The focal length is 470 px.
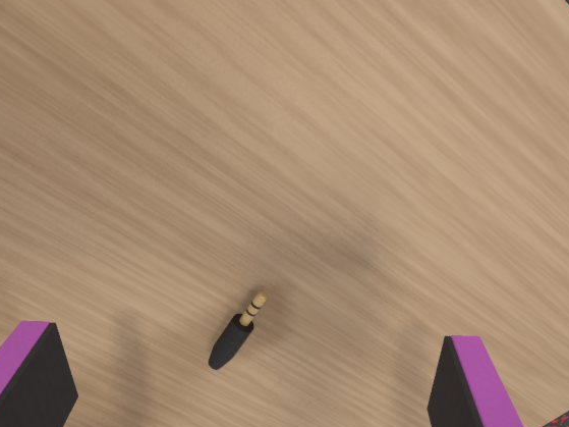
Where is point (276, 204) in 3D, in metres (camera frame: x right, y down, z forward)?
(-0.002, -0.003, 0.138)

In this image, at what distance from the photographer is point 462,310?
6.15 inches

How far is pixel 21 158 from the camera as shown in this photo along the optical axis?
5.25 inches

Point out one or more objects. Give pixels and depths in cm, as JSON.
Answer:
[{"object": "plug", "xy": [235, 333], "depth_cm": 15.3}]

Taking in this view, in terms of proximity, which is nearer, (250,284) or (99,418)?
(250,284)

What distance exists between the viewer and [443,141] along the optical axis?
12.7 cm

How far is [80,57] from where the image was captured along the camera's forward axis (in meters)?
0.120

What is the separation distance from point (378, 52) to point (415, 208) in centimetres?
4.6

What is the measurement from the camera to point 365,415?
183mm

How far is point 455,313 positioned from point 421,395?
4.1 cm

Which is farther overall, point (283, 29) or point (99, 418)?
point (99, 418)

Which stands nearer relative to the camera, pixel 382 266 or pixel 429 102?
pixel 429 102

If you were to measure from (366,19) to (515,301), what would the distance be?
4.05 inches

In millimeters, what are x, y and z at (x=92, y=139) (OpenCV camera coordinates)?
(-52, -20, 130)

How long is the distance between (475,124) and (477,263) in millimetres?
46

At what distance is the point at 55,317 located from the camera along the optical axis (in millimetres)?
162

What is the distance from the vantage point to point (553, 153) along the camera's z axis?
0.421ft

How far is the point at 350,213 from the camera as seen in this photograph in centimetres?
13.9
